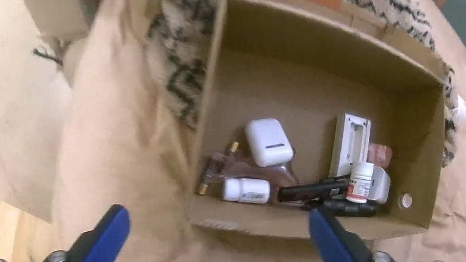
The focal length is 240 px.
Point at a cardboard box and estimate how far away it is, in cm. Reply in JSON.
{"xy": [300, 229], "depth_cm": 19.3}
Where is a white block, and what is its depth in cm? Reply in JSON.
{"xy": [381, 183], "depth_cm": 24.9}
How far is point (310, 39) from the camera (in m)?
0.219
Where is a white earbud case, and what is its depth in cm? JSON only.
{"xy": [269, 142], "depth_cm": 24.9}
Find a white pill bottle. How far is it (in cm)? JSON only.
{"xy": [246, 190], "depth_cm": 25.2}
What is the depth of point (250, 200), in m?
0.253
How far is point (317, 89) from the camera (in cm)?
28.9
